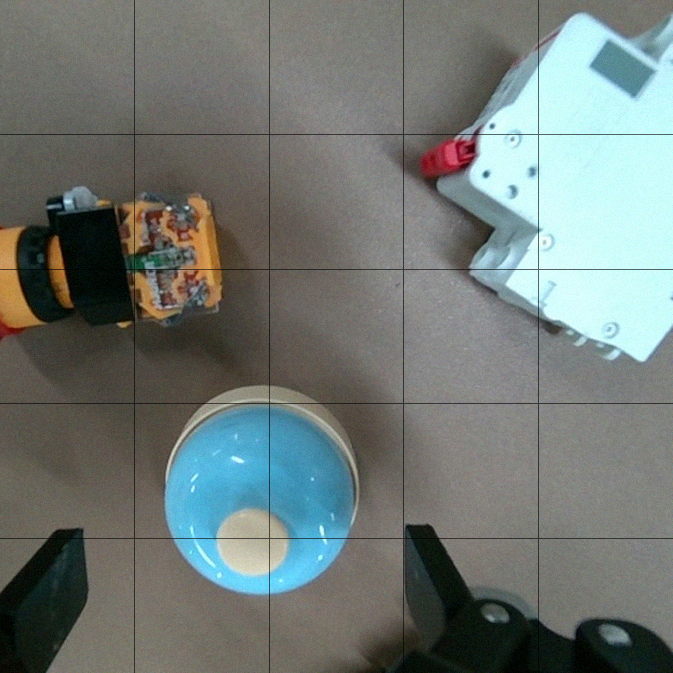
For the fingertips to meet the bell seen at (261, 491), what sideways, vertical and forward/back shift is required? right: 0.005 meters, up: 0.019 meters, back: 0.012 meters
